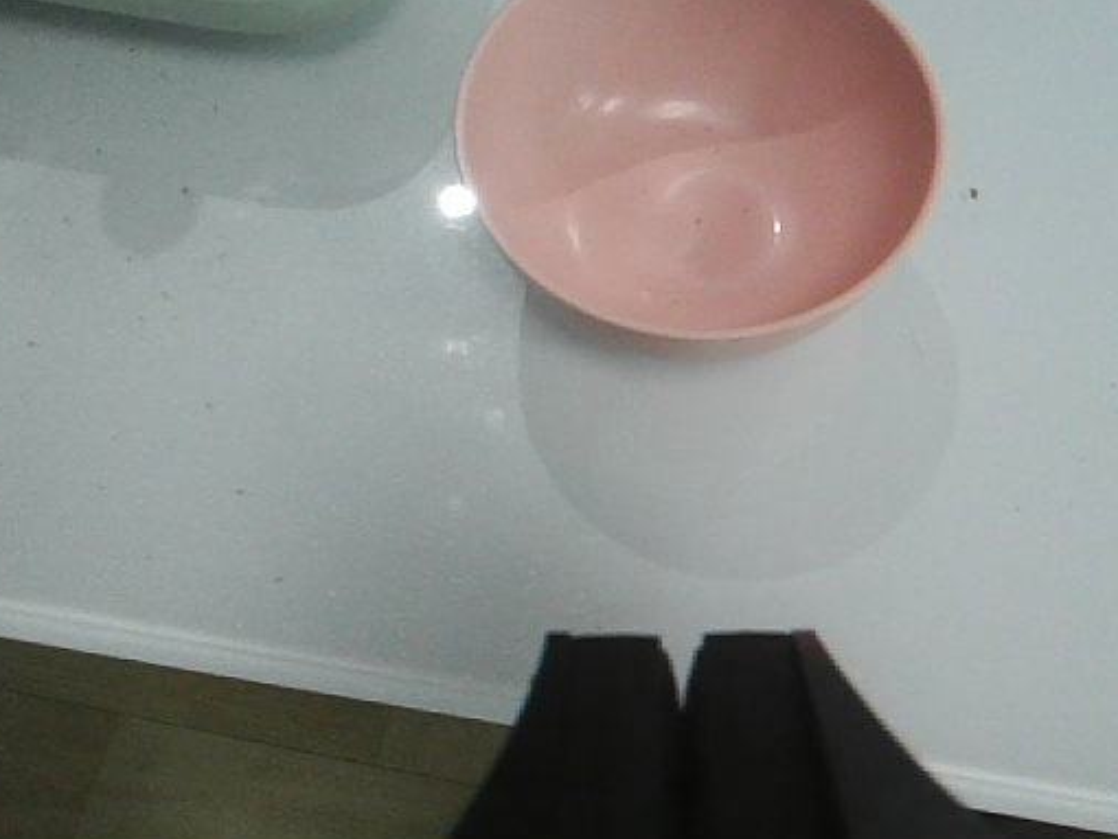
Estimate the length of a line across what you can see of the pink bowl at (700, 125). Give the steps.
True size ≈ 13.5 cm
Edges: (457, 135), (939, 135)
Size in pixels = 939 - 457 = 482 px
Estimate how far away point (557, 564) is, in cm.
31.2
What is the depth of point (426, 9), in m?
0.383
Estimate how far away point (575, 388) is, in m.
0.333
